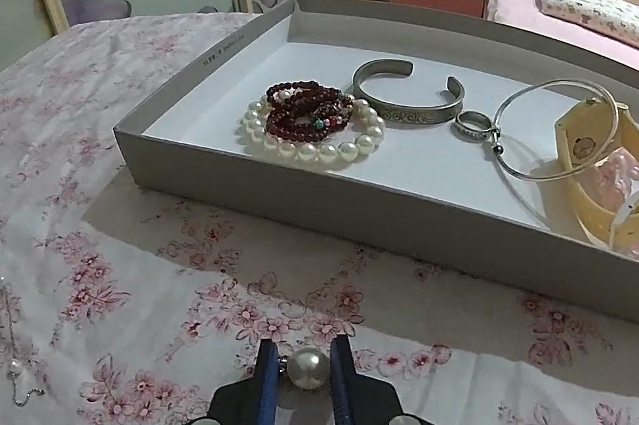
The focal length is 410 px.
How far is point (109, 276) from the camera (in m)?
0.155
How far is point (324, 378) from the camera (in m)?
0.120
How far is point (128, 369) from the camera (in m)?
0.128
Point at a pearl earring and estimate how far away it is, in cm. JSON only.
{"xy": [307, 368], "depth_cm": 11.9}
